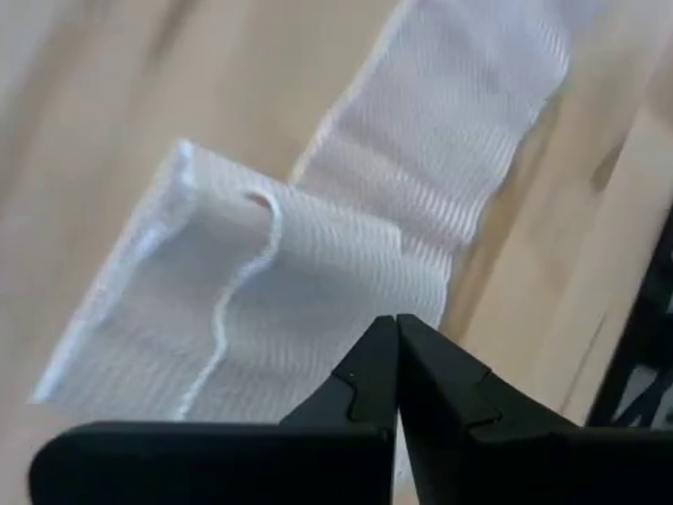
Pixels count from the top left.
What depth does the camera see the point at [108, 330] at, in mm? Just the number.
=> 135
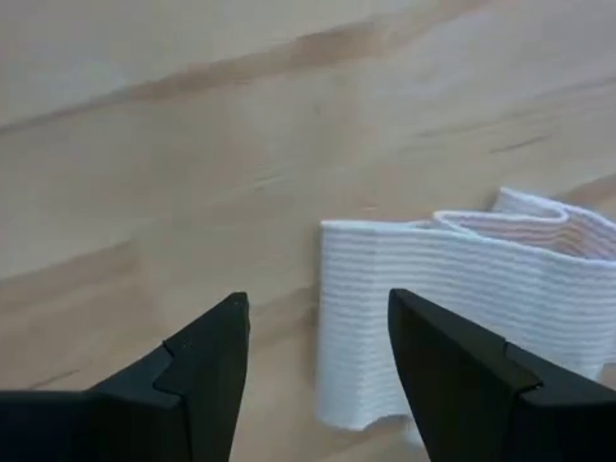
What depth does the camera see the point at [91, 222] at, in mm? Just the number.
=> 137
